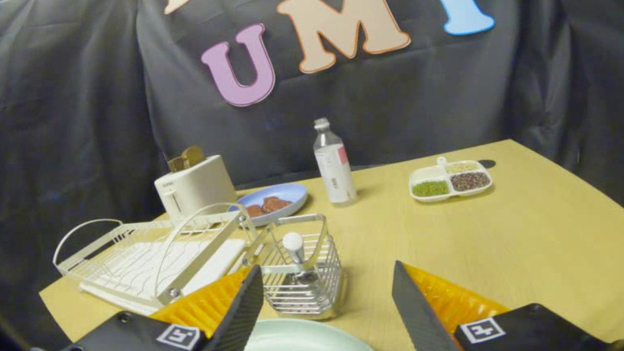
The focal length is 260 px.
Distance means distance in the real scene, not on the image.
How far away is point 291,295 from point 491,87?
0.743 metres

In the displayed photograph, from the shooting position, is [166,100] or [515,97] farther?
[166,100]

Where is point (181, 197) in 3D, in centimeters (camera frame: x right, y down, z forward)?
(-30.4, 5.9, 56.2)

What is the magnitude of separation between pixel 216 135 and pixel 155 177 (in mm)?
355

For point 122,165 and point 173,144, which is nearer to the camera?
point 122,165

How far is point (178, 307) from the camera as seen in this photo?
91mm

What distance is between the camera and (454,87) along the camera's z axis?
625 millimetres

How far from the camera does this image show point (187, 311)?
8.9 centimetres

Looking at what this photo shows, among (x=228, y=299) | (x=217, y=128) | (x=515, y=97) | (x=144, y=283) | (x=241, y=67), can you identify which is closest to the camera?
(x=228, y=299)

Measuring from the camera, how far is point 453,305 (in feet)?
0.283

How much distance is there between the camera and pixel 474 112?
2.037ft

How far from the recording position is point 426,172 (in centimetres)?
50.9

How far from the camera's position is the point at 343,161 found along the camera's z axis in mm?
496

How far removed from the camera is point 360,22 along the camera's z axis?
65.4 centimetres

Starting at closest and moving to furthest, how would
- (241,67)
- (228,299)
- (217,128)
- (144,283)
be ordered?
(228,299), (144,283), (241,67), (217,128)

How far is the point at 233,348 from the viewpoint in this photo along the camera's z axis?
80 millimetres

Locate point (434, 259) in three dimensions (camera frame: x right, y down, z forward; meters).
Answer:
(0.145, 0.117, 0.279)

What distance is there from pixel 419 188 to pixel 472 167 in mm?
130

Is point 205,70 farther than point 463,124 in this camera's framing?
Yes

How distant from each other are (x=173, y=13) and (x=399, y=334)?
1381 millimetres

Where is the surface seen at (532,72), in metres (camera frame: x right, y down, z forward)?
(0.627, -0.336, 0.499)

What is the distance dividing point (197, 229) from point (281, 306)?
405 mm

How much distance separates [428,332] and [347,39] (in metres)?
0.816
